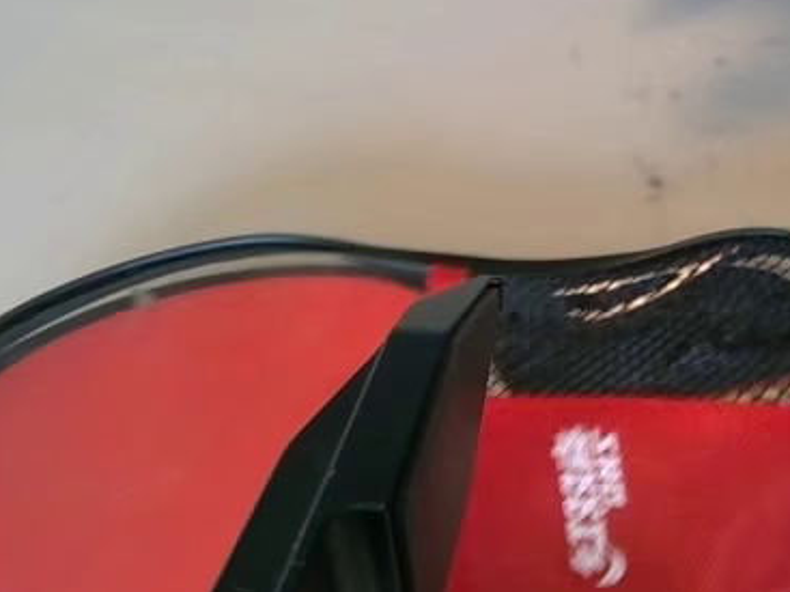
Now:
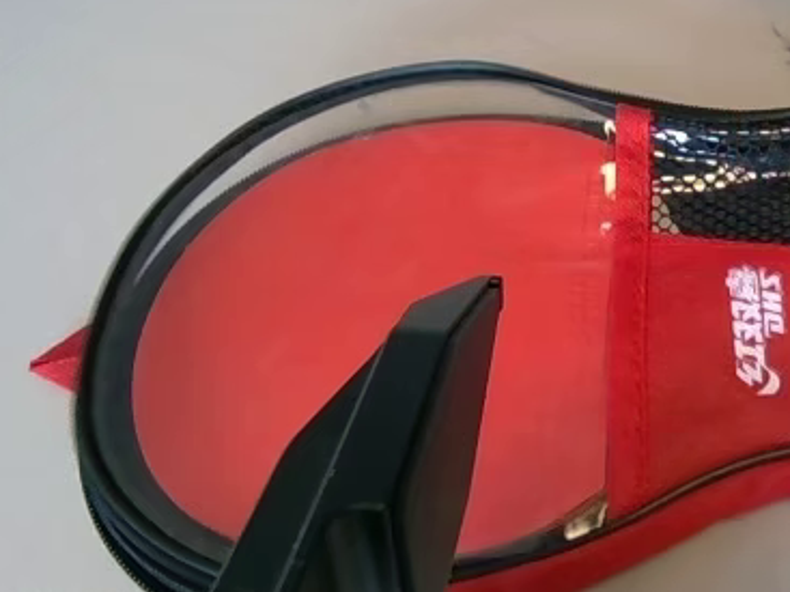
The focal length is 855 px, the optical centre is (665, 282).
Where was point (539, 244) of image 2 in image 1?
hidden
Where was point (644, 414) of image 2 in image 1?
out of view
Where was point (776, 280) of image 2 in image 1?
[612, 442]
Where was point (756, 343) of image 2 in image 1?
[593, 522]
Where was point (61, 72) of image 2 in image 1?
out of view
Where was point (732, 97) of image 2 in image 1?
[561, 232]
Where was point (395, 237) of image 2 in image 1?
[163, 435]
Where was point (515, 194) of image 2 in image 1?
[311, 368]
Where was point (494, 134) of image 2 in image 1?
[286, 299]
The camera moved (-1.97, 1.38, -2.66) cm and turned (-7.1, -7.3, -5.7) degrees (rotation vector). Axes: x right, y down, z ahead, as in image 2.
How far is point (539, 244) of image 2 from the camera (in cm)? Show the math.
Match in image 1: hidden, so can't triangulate
Depth by eye ≈ 26.5 cm
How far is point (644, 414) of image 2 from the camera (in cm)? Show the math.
Match in image 1: out of view, so can't triangulate
Depth by eye ≈ 22.3 cm
